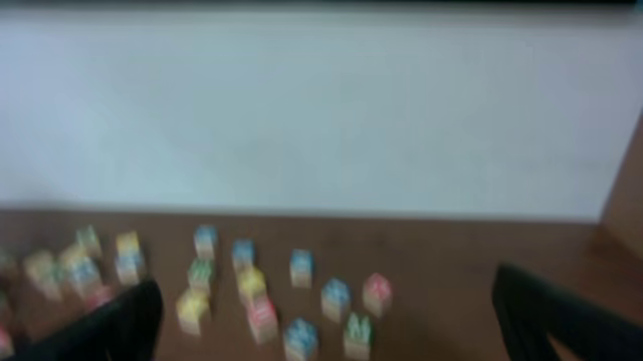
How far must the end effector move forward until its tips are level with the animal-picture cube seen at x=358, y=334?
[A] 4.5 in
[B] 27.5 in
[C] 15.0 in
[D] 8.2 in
[D] 8.2 in
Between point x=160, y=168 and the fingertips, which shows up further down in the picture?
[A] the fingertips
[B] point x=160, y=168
[A] the fingertips
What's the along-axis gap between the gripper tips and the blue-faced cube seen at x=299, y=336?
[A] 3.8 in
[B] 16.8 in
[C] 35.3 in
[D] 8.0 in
[D] 8.0 in
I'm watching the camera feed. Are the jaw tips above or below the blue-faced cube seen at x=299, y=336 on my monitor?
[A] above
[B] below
[A] above
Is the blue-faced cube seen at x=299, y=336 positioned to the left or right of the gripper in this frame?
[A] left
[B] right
[A] left
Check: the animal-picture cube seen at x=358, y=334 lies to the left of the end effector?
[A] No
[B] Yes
[A] No
